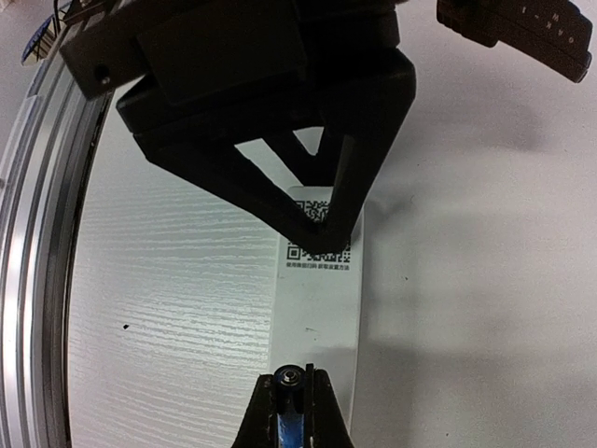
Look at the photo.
depth reading for the blue battery at pixel (291, 414): 8.8cm
distance the spot at (131, 431) to the blue battery at pixel (291, 414): 11.8cm
the spot at (213, 105) / the spot at (311, 208) distance: 7.5cm
farther of the spot at (311, 208) and the spot at (137, 152): the spot at (137, 152)
the spot at (108, 158) z distance from camera: 18.6cm
the spot at (183, 422) depth (from camera): 13.6cm
the spot at (213, 105) vs the spot at (131, 431) closest: the spot at (213, 105)
the spot at (553, 198) camera range: 13.2cm
